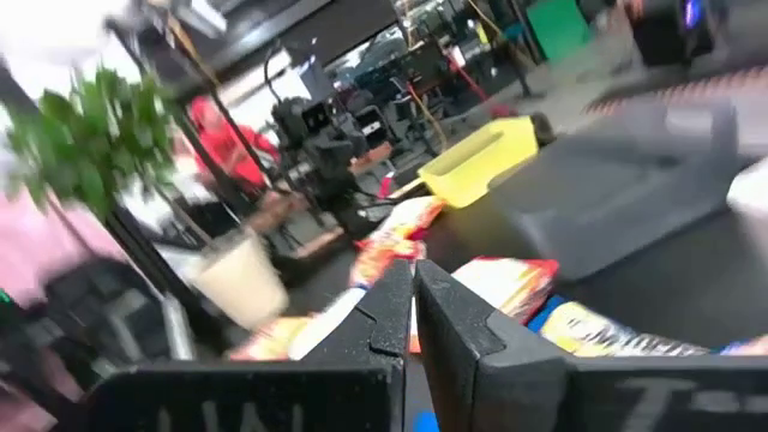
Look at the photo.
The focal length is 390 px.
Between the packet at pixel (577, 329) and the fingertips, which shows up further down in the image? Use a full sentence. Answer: In the image, the packet at pixel (577, 329) appears further down.
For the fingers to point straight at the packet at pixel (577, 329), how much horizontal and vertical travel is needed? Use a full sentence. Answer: The horizontal and vertical correction to target the packet at pixel (577, 329) is 0.118 meters right and 0.106 meters down.
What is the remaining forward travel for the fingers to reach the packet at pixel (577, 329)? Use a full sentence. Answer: The approach-axis offset between the TCP and the packet at pixel (577, 329) is 0.118 meters.
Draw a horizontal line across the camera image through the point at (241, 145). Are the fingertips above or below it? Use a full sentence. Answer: The fingertips appear below the point at (241, 145) in the camera image.
